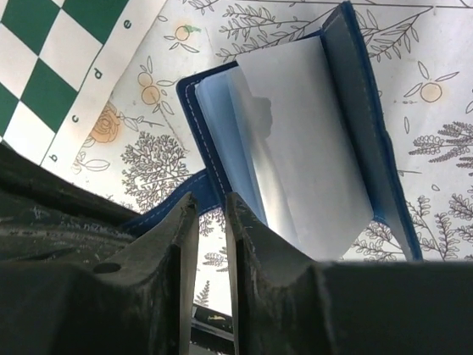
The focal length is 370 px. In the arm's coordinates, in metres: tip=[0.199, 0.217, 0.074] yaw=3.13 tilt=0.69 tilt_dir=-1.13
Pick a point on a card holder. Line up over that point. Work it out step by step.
Card holder: at (353, 84)
Where the gripper would land: (222, 189)
Gap right in the picture ≈ 0.050 m
Gap up in the picture ≈ 0.046 m
Picture right, in the arm's axes = (cos(yaw), sin(yaw)) = (cos(3.13), sin(3.13)) = (-1.000, 0.012)
Picture up, in the arm's axes = (-sin(yaw), cos(yaw)) = (-0.012, -1.000)
Move = gap right × picture right + gap up × picture up = 0.050 × (-1.000, 0.012) + 0.046 × (-0.012, -1.000) = (-0.051, -0.045) m
Goal = tip + move = (0.199, 0.217) + (-0.051, -0.045) = (0.148, 0.172) m
Distance to move = √((-0.051)² + (-0.045)²) = 0.068 m
Lined up before moving (within 0.02 m)? 0.068 ≥ 0.02, so no
